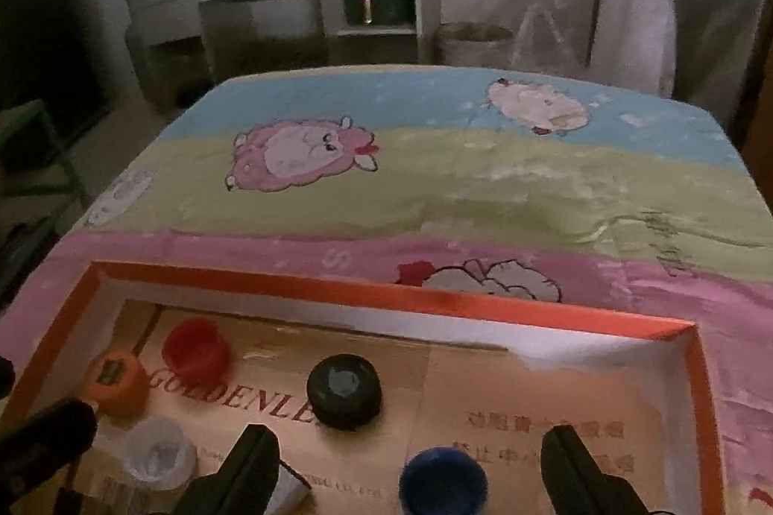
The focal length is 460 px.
Question: To pick up the black cap, how wide is it across, in centimetres?
Answer: About 2.8 centimeters.

Question: Depth of the black cap from the viewer, in centimetres?
Answer: About 17.6 centimeters.

